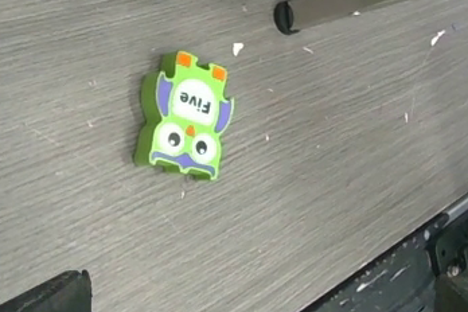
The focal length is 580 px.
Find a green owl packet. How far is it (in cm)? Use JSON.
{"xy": [184, 101], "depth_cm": 33.9}
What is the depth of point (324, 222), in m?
0.444
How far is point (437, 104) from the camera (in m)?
0.535
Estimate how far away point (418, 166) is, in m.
0.519
